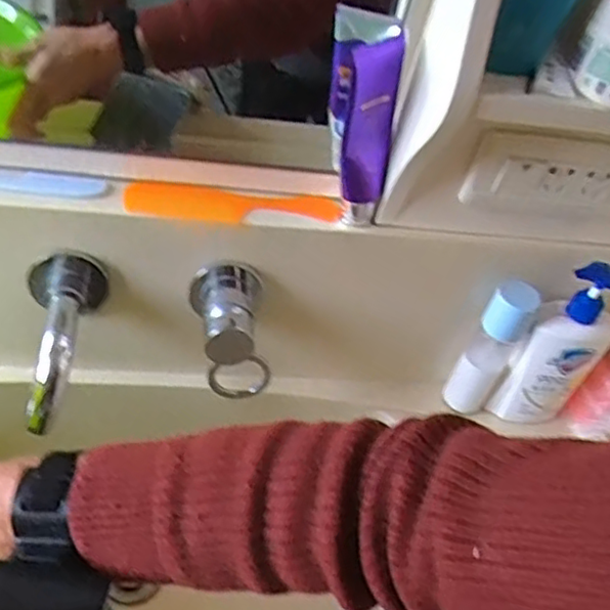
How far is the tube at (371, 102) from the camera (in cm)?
57.8
